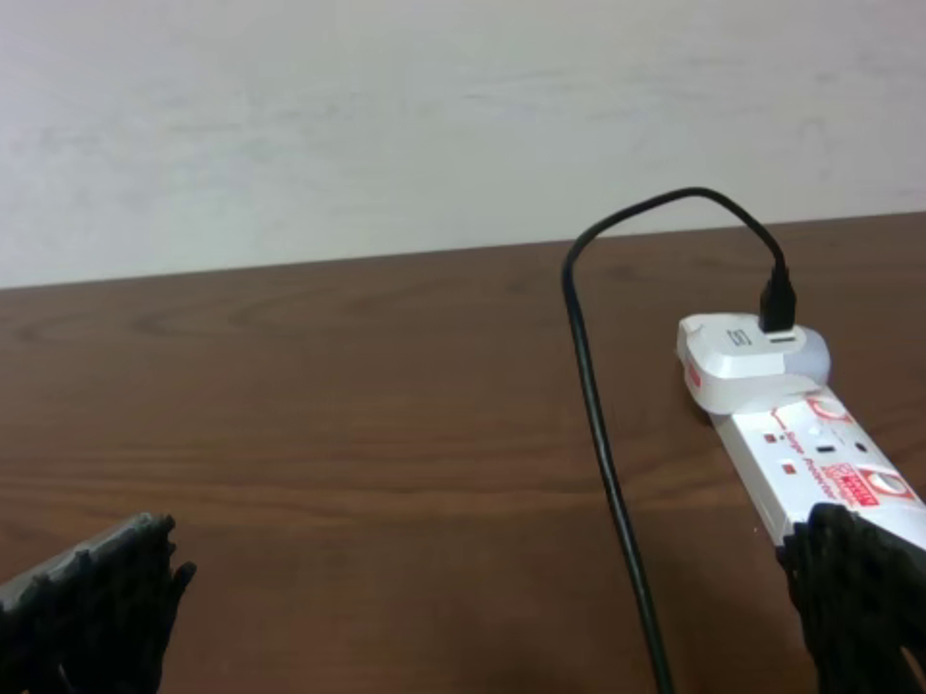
Should the hand be moved left or right to match up with the white elongated power strip?
Answer:
Right.
From the wrist camera, does the black plug show up left or right of the gripper?
Answer:
Right.
How far past the fingertips, in the pointing direction, is the white elongated power strip?
Answer:
17.3 centimetres.
